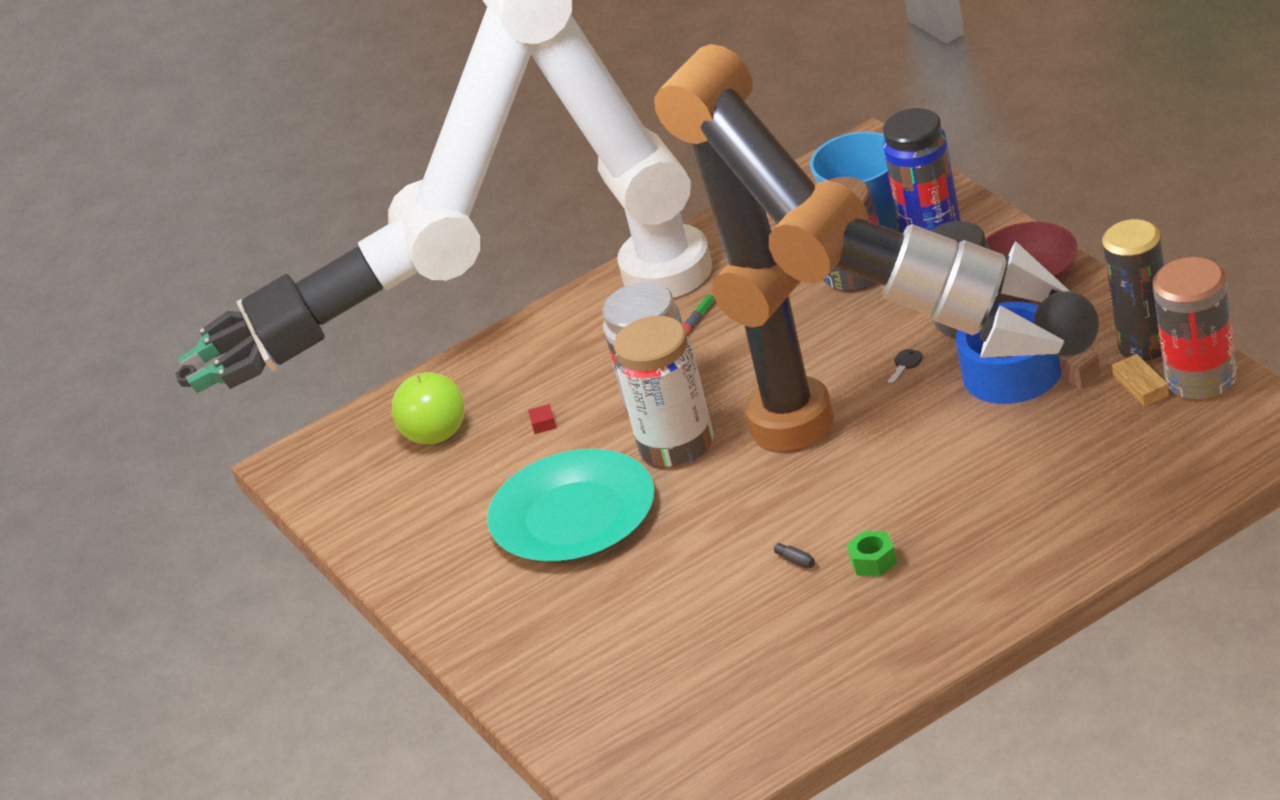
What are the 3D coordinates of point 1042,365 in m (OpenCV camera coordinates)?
(0.376, -0.032, 3.123)

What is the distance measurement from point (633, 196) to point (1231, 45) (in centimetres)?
210.9

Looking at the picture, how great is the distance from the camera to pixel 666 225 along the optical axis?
3.348 meters

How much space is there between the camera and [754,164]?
9.495 feet

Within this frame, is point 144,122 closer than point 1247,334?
No

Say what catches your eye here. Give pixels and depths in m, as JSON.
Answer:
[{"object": "ball", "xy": [1069, 321], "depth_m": 2.854}, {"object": "can", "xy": [1195, 328], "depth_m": 3.031}]

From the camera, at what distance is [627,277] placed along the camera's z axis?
338.2 cm

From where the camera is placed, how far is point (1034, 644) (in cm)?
289.3

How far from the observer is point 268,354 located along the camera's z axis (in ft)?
10.629

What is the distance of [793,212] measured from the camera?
2.860 m

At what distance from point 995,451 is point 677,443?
0.979 ft

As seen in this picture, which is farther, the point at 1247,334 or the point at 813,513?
the point at 1247,334

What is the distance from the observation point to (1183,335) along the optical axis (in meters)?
3.039

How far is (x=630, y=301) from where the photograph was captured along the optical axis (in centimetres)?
318.3

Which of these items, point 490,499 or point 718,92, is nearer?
point 718,92

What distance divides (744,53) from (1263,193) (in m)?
0.974

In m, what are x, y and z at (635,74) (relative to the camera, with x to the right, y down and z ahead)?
(-0.007, -0.531, 5.449)

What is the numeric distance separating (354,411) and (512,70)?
0.396 metres
